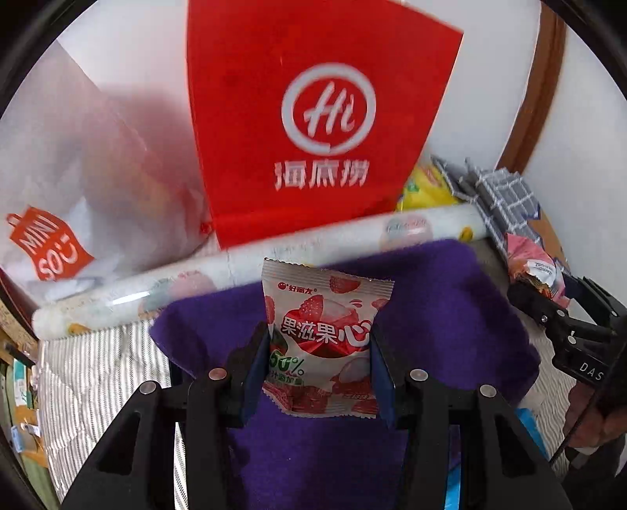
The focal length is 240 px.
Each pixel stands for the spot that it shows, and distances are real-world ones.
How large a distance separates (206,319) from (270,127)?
0.168 metres

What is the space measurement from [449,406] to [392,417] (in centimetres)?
2.0

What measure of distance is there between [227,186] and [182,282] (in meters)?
0.093

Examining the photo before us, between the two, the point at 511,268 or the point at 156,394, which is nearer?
the point at 156,394

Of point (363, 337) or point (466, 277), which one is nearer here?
point (363, 337)

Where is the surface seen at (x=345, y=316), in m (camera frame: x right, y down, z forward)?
(0.012, 0.021, 0.104)

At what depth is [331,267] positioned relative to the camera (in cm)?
22.4

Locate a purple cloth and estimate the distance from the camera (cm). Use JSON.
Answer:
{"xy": [438, 314], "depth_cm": 23.6}

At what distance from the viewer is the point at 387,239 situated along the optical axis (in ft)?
0.805

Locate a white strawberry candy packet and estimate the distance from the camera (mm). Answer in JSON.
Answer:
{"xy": [321, 314], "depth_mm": 104}

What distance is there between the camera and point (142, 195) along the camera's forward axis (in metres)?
0.162

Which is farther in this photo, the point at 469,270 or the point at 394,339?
the point at 469,270

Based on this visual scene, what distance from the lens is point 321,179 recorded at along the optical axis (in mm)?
227

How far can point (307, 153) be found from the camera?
0.199m

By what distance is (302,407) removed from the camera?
9.6 centimetres

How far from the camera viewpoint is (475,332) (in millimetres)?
223

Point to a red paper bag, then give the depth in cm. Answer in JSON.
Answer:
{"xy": [313, 117], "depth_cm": 17.3}

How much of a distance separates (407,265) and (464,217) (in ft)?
0.456

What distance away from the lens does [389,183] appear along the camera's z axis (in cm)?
25.4

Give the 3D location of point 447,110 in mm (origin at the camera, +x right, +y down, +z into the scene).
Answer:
(236, -286, 325)
